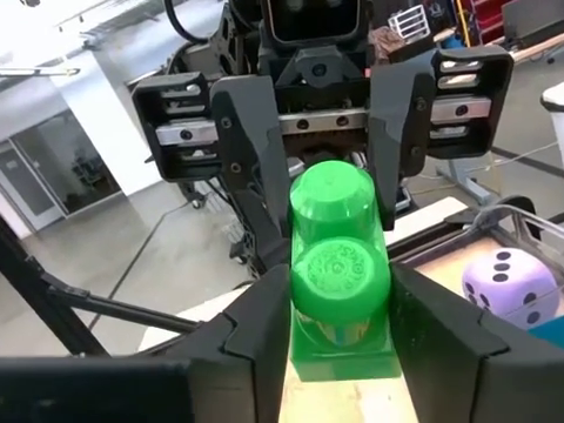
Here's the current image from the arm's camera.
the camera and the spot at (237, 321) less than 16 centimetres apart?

yes

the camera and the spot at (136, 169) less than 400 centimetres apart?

no

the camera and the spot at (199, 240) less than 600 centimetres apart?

yes

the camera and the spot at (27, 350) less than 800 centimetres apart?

yes

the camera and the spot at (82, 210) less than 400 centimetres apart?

no

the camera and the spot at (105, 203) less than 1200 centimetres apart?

yes

